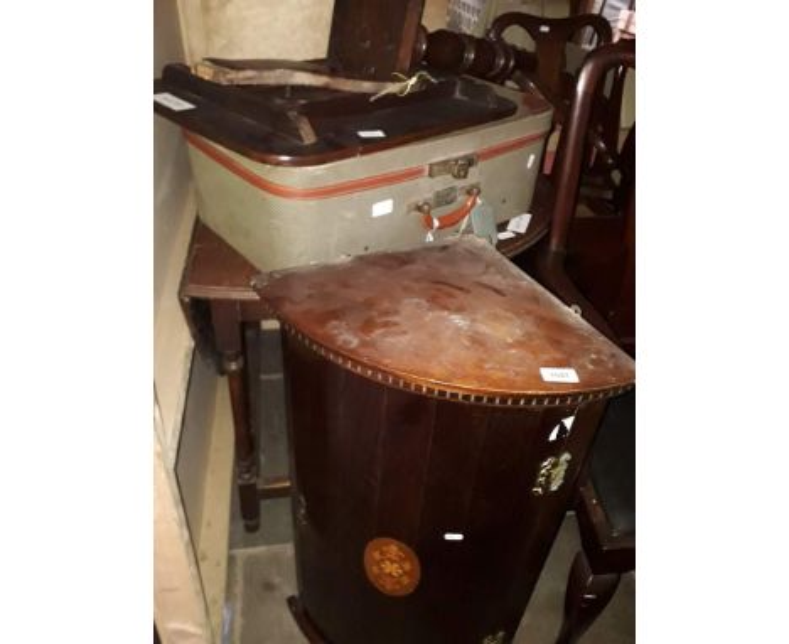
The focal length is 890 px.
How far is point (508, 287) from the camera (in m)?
1.333
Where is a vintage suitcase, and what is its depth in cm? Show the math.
Pixel: (351, 162)
Endpoints: (193, 166), (540, 155)
Size in the image = √((540 - 193)² + (166 - 155)²) = 347 px
True size ≈ 56.3 cm
Distance from the camera = focal length × true size / size in the image = 890 × 56.3 / 347 = 144.4 cm
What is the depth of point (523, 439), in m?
1.200
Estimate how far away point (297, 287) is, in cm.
131.2
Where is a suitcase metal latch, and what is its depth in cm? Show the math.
Pixel: (452, 167)
Endpoints: (429, 171), (476, 162)
Size in the image = √((476 - 429)² + (171 - 162)²) = 48 px
True size ≈ 8.0 cm
Distance from the camera = focal length × true size / size in the image = 890 × 8.0 / 48 = 148.3 cm
